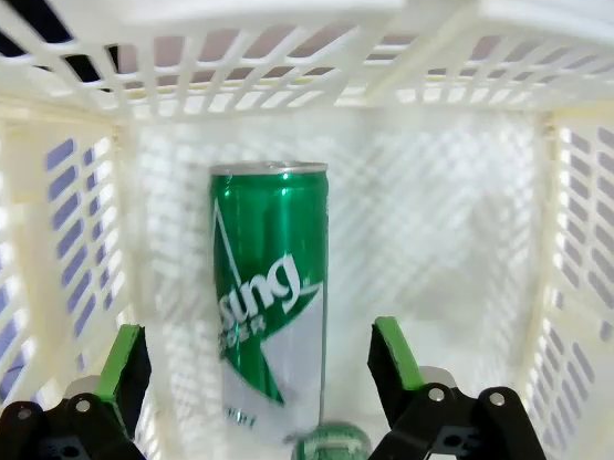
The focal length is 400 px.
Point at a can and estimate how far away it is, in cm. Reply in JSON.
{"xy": [268, 205], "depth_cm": 15.1}
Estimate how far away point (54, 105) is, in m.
0.124
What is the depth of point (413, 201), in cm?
19.4
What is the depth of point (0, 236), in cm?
10.6
